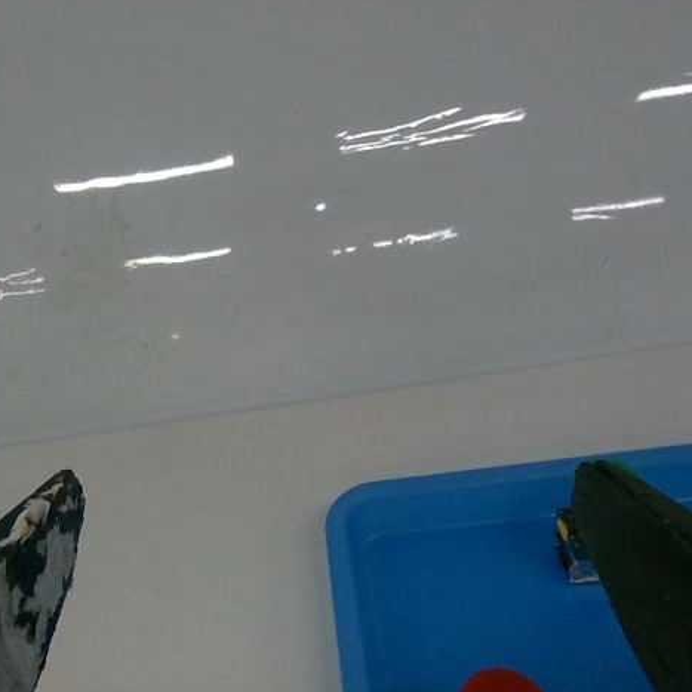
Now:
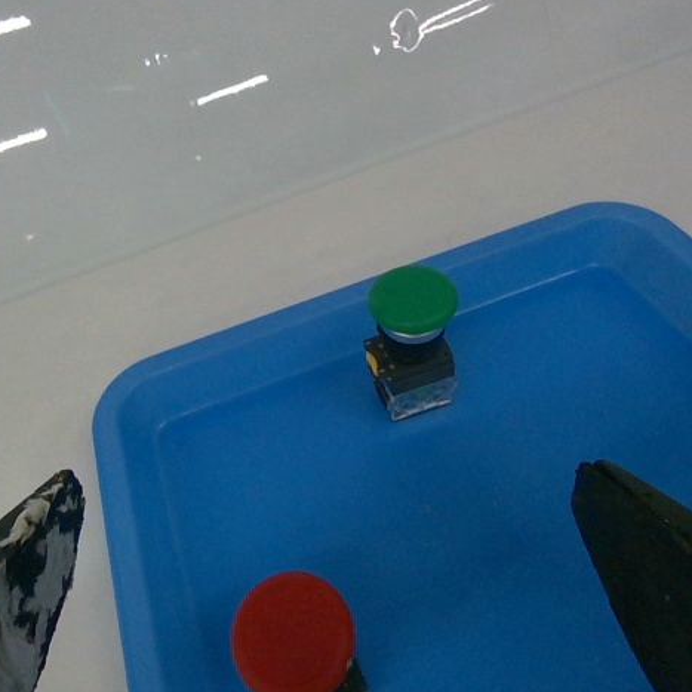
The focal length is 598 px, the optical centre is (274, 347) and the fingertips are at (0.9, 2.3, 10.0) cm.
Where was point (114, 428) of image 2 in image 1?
[344, 531]
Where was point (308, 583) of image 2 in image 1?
[517, 677]
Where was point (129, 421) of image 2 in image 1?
[354, 528]
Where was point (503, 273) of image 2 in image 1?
[682, 480]
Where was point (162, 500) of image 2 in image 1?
[370, 598]
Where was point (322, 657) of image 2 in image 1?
out of view
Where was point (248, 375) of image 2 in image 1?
[448, 515]
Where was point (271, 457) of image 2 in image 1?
[462, 586]
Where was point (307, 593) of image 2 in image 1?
[516, 683]
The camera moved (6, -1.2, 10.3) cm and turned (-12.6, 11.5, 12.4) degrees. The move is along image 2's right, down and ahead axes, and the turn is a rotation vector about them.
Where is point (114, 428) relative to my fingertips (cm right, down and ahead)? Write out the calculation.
Same point in image 1: (344, 531)
Lens distortion: small
Corrected for the turn = (344, 531) rotated by (12.6, -11.5, -12.4) degrees = (246, 388)
Shift in x = 246 - 114 = 132 px
Pixels from centre = 246 - 274 = -28 px
Depth = (focal length × move right - pixels from centre × move ahead) / shift = (598 × 6 - (-28) × 10.3) / 132 = (3588 - (-288.4)) / 132 = 3876.4 / 132 = 29.4 cm
Right of the camera = (x - centre x) × depth / focal length = (114 - 274) × 29.4 / 598 = -7.9 cm
Down from the camera = (y - centre y) × depth / focal length = (428 - 347) × 29.4 / 598 = 4.0 cm
Offset = (right, down, depth) - fingertips = (-7.9, 4.0, 29.4) - (0.9, 2.3, 10.0) = (-8.8, 1.7, 19.4) cm
Between the fingers? no
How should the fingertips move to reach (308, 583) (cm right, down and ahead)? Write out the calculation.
Same point in image 1: (517, 677)
Lens distortion: small
Corrected for the turn = (517, 677) rotated by (12.6, -11.5, -12.4) degrees = (416, 470)
Shift in y = 470 - 583 = -113 px
Pixels from centre = 470 - 347 = 123 px
Depth = (focal length × move down - pixels from centre × move ahead) / shift = (598 × (-1.2) - 123 × 10.3) / (-113) = (-717.6 - 1266.9) / (-113) = -1984.5 / (-113) = 17.6 cm
Right of the camera = (x - centre x) × depth / focal length = (308 - 274) × 17.6 / 598 = 1.0 cm
Down from the camera = (y - centre y) × depth / focal length = (583 - 347) × 17.6 / 598 = 6.9 cm
Offset = (right, down, depth) - fingertips = (1.0, 6.9, 17.6) - (0.9, 2.3, 10.0) = (0.1, 4.6, 7.6) cm
Between the fingers? no
